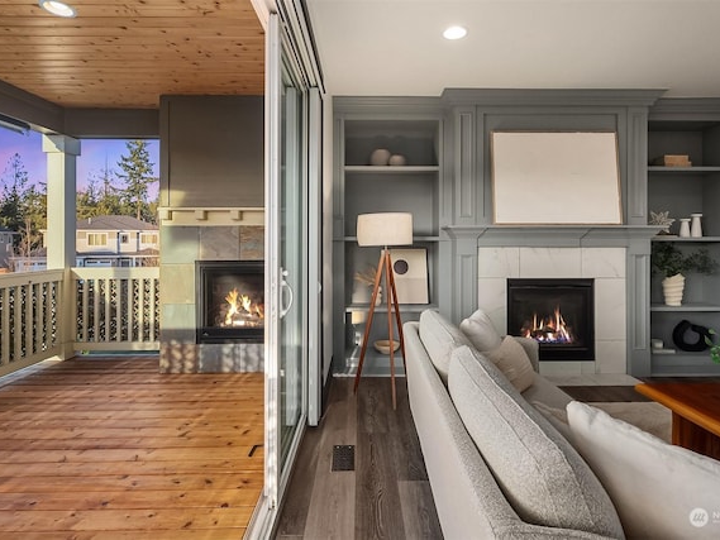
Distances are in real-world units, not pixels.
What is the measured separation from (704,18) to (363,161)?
284 centimetres

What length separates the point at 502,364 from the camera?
7.58 feet

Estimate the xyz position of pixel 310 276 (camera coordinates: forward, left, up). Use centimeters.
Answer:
(299, 32, -4)

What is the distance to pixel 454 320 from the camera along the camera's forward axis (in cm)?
403

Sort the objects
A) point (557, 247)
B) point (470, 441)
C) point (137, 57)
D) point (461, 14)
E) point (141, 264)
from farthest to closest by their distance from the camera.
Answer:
point (141, 264), point (557, 247), point (137, 57), point (461, 14), point (470, 441)

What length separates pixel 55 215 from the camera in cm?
455

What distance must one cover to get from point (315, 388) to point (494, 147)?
2.59 m

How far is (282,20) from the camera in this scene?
196 centimetres

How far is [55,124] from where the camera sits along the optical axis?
4.42 m

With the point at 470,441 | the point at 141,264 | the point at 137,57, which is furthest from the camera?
the point at 141,264

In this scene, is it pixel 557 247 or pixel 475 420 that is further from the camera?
pixel 557 247

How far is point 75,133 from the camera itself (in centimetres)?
453

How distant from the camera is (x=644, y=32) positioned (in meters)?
2.84

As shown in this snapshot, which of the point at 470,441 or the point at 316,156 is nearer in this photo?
the point at 470,441

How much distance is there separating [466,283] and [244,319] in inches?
82.2

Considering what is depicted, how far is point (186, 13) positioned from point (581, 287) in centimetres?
372

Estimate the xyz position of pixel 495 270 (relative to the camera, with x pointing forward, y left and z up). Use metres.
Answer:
(4.00, -1.22, 0.00)

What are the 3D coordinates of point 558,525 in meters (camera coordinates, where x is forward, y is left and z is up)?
(0.83, -0.37, -0.48)

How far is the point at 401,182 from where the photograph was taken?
4556mm

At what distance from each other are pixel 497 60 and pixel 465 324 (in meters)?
2.05

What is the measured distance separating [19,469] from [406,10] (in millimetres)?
3253

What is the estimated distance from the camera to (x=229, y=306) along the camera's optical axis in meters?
4.32

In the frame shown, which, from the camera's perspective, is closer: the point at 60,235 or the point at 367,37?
the point at 367,37
